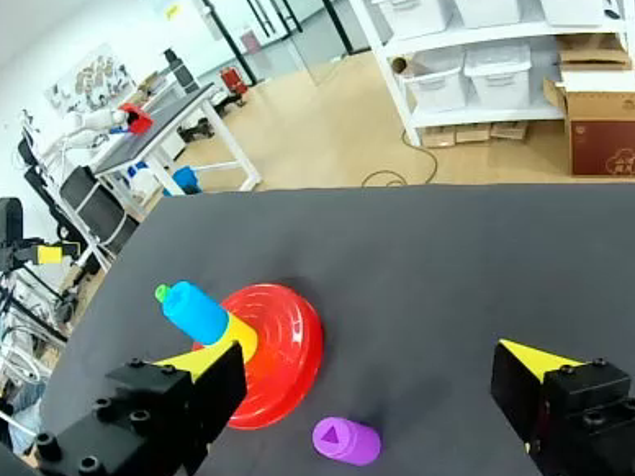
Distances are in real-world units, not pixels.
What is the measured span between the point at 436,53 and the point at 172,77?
3.746 m

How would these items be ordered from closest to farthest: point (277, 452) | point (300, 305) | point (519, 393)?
point (519, 393) < point (277, 452) < point (300, 305)

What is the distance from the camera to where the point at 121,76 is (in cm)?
414.8

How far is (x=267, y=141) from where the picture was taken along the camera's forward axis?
2839 millimetres

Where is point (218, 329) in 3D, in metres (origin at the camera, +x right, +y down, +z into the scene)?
(-0.097, 0.087, 0.315)

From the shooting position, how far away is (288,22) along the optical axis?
3.623m

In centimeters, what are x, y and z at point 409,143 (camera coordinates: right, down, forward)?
(51.1, -53.8, 185.4)

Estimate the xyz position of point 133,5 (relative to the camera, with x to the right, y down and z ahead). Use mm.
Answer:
(-3000, -3390, 3825)

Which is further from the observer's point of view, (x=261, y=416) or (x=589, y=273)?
(x=261, y=416)

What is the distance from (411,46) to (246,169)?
1473mm

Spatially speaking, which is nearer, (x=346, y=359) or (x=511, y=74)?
(x=346, y=359)

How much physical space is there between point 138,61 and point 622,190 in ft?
18.551

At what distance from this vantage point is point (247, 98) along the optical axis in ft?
13.572

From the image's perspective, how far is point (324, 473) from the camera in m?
0.250

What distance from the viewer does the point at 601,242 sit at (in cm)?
24.6

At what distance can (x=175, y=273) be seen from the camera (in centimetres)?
58.0

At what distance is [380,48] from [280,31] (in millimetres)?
3024

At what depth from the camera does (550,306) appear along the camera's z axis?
24.3 centimetres

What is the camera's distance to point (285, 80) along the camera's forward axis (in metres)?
3.923

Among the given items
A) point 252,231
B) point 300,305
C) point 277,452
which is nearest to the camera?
point 277,452

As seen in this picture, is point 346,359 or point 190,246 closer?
point 346,359

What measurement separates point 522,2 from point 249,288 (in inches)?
59.34

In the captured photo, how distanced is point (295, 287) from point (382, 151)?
1.669m
